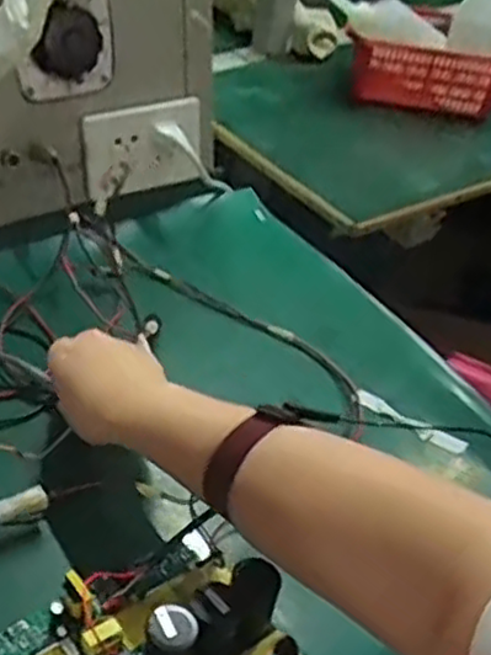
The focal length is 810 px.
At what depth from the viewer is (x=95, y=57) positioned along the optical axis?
0.72m

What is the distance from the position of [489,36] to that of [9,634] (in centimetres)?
87.7

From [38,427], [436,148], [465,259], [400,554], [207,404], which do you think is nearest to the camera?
[400,554]

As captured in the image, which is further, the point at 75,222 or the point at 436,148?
the point at 436,148

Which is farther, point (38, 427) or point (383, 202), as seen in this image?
point (383, 202)

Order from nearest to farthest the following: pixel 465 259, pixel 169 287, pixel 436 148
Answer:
pixel 169 287
pixel 436 148
pixel 465 259

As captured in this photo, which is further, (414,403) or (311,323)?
(311,323)

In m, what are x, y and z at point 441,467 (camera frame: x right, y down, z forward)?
(0.151, 0.110, 0.644)

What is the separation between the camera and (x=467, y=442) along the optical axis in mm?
648

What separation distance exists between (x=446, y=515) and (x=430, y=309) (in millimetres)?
1113

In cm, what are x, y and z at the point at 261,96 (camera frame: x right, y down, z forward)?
(1.6, -28.5, 110.6)

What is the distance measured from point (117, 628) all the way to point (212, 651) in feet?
0.20

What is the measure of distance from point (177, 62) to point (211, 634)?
52.1cm

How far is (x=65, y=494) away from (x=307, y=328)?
29.4 centimetres

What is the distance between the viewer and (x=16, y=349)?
67.2 cm

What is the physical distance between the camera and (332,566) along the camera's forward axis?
0.40 metres

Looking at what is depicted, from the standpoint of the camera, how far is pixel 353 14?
101.4 cm

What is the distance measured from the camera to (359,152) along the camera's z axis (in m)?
1.01

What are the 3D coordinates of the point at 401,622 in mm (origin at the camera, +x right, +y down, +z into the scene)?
(75, 141, 382)

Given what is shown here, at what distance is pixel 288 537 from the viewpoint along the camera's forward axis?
0.42m

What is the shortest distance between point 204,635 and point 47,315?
37.7 cm

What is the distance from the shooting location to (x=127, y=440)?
1.639 ft

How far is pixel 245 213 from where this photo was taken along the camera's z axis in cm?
83.9
